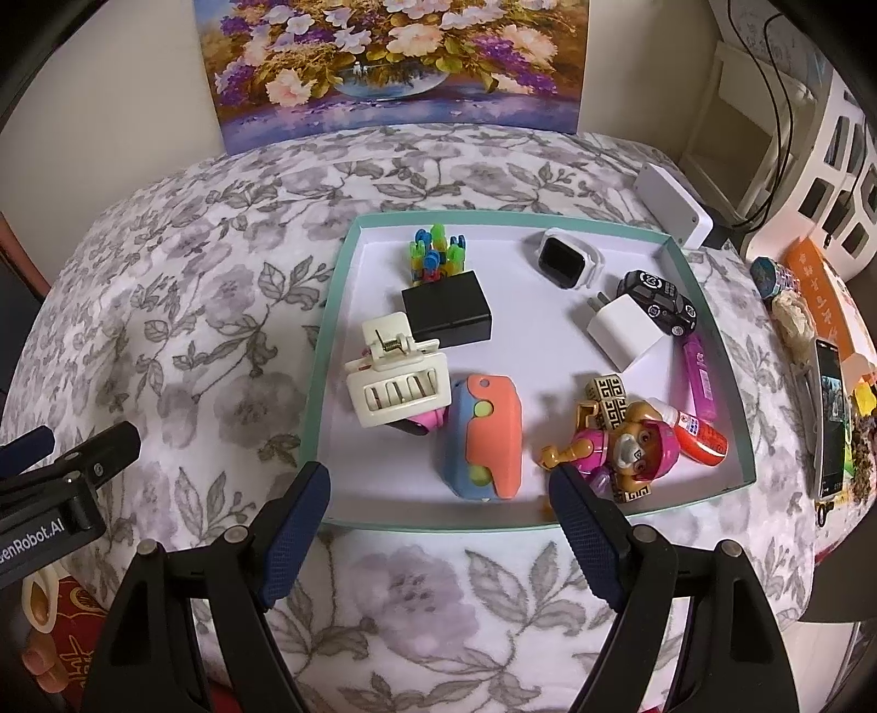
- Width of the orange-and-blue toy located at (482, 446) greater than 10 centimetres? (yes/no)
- no
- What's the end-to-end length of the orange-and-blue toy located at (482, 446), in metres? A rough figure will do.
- 0.07 metres
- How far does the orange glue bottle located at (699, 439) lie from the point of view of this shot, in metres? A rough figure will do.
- 0.17 metres
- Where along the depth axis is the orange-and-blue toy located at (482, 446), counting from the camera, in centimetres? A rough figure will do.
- 17 centimetres
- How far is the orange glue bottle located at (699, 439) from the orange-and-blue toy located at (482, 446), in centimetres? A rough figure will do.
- 15 centimetres
